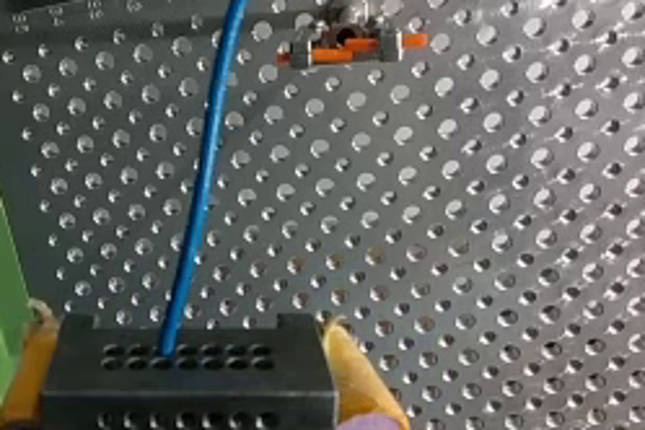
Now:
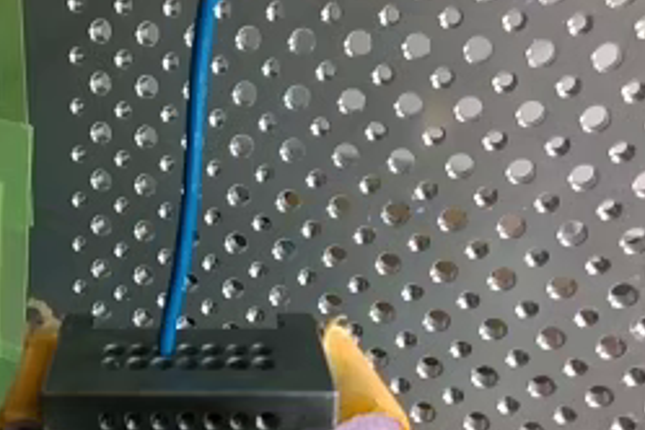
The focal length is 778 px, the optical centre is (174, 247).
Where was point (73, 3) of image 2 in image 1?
[60, 272]
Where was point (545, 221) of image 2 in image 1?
[408, 354]
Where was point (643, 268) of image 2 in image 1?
[477, 371]
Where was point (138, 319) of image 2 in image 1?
out of view
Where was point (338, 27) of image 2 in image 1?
[243, 260]
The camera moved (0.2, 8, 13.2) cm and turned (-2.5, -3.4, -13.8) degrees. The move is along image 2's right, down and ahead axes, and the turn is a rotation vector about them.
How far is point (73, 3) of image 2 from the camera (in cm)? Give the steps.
Match in image 1: (60, 272)
Lens distortion: small
Corrected for the turn = (60, 272) rotated by (2.5, 3.4, 13.8) degrees = (108, 216)
Shift in y = 216 - 3 = 213 px
Pixels from centre = 216 - 247 = -31 px
Depth = (focal length * move down - pixels from centre * move ahead) / shift = (778 * 8 - (-31) * 13.2) / 213 = (6224 - (-409.2)) / 213 = 6633.2 / 213 = 31.1 cm
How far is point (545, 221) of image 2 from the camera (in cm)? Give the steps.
Match in image 1: (408, 354)
Lens distortion: small
Corrected for the turn = (408, 354) rotated by (2.5, 3.4, 13.8) degrees = (428, 380)
Shift in y = 380 - 221 = 159 px
Pixels from centre = 380 - 247 = 133 px
Depth = (focal length * move down - pixels from centre * move ahead) / shift = (778 * 8 - 133 * 13.2) / 159 = (6224 - 1755.6) / 159 = 4468.4 / 159 = 28.1 cm
